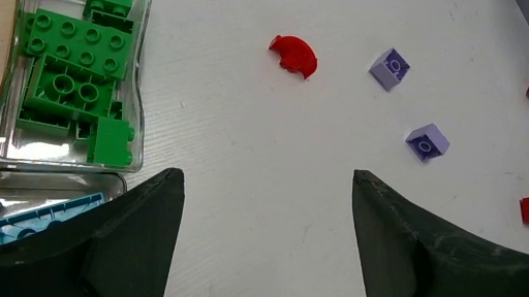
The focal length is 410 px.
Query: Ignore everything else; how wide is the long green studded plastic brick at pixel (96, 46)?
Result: 3.0 cm
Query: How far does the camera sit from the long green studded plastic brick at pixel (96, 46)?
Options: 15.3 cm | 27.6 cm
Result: 27.6 cm
